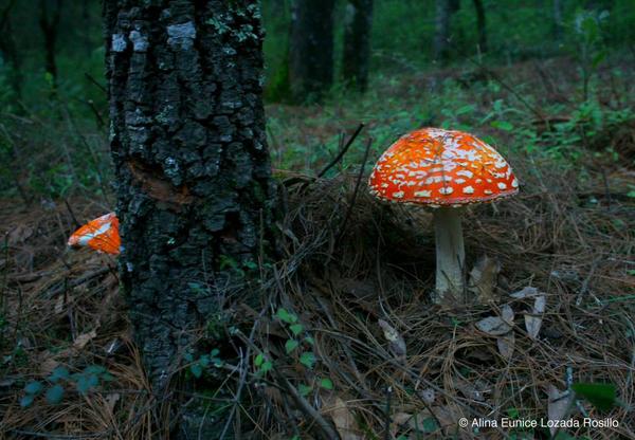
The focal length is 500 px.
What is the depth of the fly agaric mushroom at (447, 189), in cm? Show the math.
Opposite edges: (379, 157), (462, 297)
Physical size ≈ 16.7 cm
Apparent size = √((462 − 379)² + (297 − 157)²) = 163 px
Depth = focal length × physical size / apparent size = 500 × 16.7 / 163 = 51.2 cm
